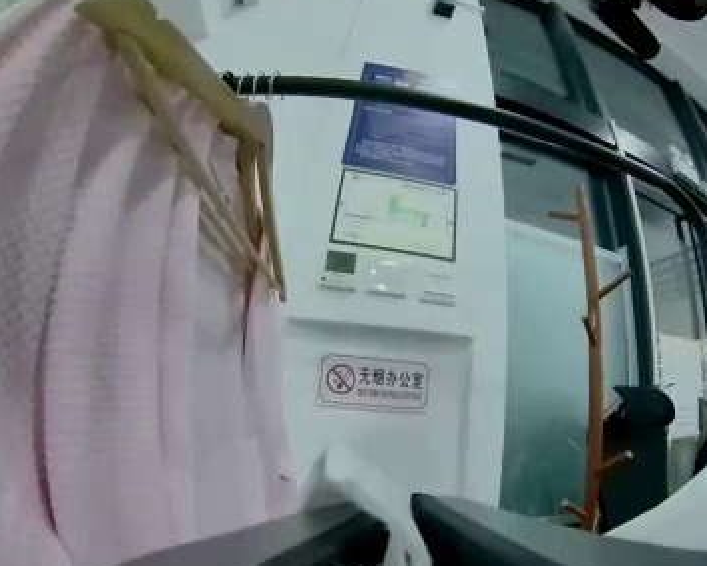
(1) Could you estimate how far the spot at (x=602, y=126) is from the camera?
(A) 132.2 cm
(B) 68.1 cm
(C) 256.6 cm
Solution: A
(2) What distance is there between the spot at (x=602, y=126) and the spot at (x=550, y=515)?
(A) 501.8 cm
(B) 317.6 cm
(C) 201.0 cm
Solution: C
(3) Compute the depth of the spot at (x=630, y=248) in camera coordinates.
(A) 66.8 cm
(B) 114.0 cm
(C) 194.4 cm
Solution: B
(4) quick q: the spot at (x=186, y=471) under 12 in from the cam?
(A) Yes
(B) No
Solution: A
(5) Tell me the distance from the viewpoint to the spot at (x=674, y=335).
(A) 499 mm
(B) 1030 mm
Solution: B
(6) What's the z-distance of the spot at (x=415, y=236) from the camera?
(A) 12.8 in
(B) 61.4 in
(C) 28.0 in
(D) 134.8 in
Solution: C
